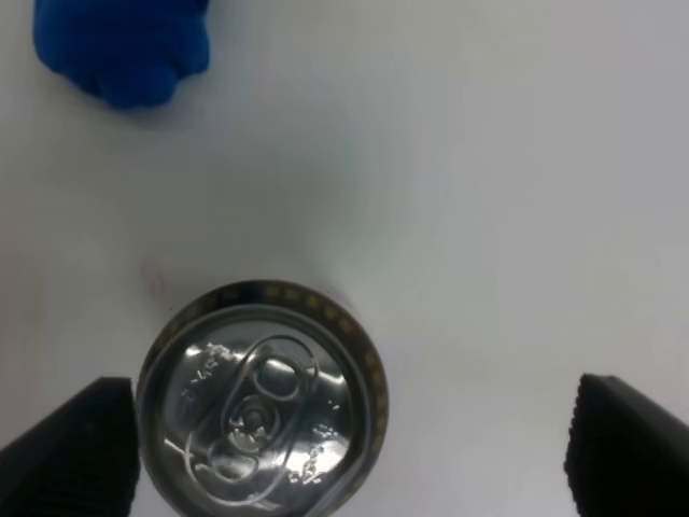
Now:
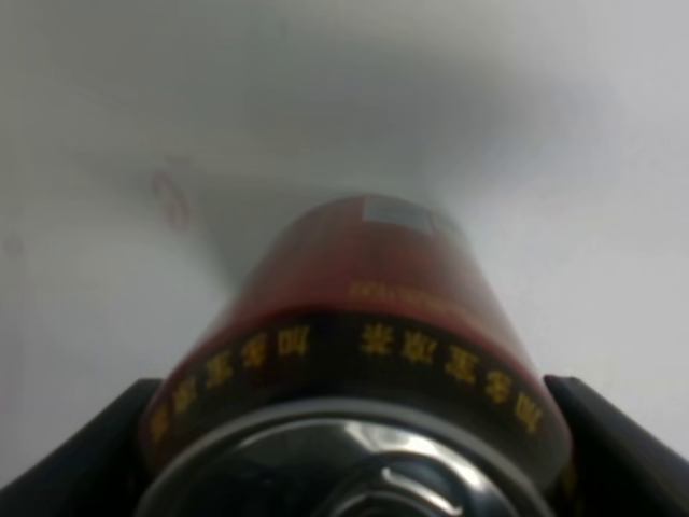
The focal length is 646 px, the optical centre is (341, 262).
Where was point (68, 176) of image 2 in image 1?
[100, 274]
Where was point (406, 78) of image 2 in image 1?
[311, 212]
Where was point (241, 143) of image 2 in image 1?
[212, 251]
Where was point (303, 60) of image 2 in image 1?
[250, 203]
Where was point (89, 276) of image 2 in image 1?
[107, 339]
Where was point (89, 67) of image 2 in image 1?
[121, 209]
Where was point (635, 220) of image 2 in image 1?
[449, 290]
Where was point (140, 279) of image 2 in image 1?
[141, 340]
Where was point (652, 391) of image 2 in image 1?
[474, 400]
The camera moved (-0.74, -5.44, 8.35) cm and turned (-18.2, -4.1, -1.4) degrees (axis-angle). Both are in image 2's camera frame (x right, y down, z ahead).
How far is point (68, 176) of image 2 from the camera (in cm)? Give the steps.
Same point in image 1: (100, 274)
Lens distortion: small
With the camera's turn undone = (100, 274) rotated by (18.2, 4.1, 1.4) degrees = (144, 59)
Parallax in y = 59 - 176 = -117 px
Pixels from centre = 59 - 262 = -203 px
Depth = (focal length * move down - pixels from centre * move ahead) / parallax = (646 * (-5.44) - (-203) * 8.35) / (-117) = (-3514.24 - (-1695.05)) / (-117) = -1819.19 / (-117) = 15.5 cm
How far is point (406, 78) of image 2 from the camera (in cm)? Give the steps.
Same point in image 1: (311, 212)
Lens distortion: small
With the camera's turn undone = (311, 212) rotated by (18.2, 4.1, 1.4) degrees = (361, -7)
Parallax in y = -7 - 78 = -85 px
Pixels from centre = -7 - 262 = -269 px
Depth = (focal length * move down - pixels from centre * move ahead) / parallax = (646 * (-5.44) - (-269) * 8.35) / (-85) = (-3514.24 - (-2246.15)) / (-85) = -1268.09 / (-85) = 14.9 cm
